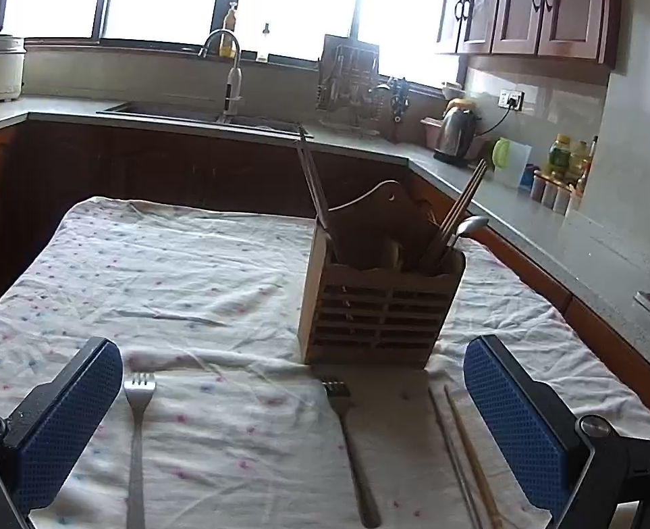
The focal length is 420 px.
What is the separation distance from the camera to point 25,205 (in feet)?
4.169

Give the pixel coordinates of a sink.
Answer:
(208, 111)

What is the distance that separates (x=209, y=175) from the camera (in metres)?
1.369

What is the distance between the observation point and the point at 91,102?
1465 mm

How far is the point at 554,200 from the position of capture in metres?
1.148

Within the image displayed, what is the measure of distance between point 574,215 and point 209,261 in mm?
998

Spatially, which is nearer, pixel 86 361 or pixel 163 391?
pixel 86 361

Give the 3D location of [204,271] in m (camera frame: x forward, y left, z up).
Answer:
(0.542, 0.161, -0.011)

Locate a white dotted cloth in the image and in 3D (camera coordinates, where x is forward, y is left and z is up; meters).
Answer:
(188,276), at (0.523, 0.176, -0.018)

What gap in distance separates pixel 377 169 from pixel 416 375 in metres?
1.111

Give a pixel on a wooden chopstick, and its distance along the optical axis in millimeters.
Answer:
(480,473), 317 millimeters

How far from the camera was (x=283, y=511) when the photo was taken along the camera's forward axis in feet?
0.852

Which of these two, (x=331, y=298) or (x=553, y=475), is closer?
(x=553, y=475)

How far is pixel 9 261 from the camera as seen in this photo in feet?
3.954

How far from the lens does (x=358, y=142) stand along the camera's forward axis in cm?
155.8

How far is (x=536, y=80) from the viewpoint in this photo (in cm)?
148.6

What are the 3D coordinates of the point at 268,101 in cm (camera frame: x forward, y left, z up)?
(178.7, 25.3, 74.0)

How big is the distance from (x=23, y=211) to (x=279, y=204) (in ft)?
3.254

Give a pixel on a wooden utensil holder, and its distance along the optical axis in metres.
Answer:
(381, 310), 0.405 metres

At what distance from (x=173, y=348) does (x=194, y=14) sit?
1.947 metres

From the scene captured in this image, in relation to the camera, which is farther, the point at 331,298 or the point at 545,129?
the point at 545,129
